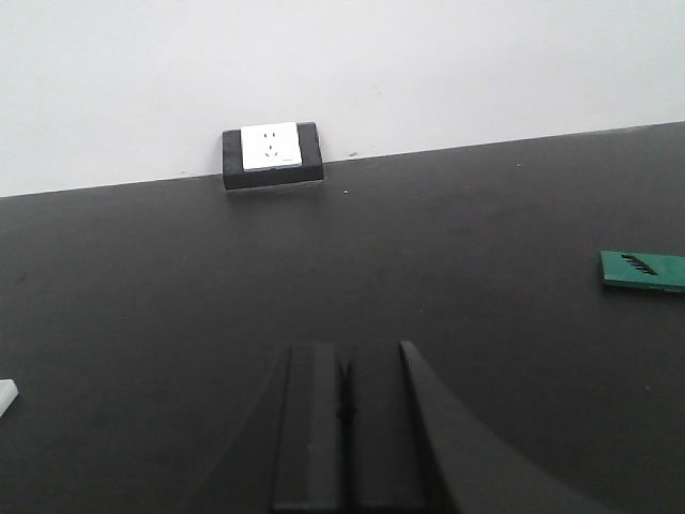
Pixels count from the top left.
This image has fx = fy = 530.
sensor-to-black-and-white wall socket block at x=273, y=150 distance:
763 mm
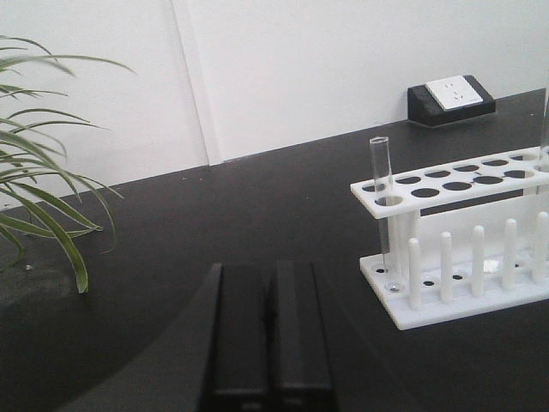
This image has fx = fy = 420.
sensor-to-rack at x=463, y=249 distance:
391 mm
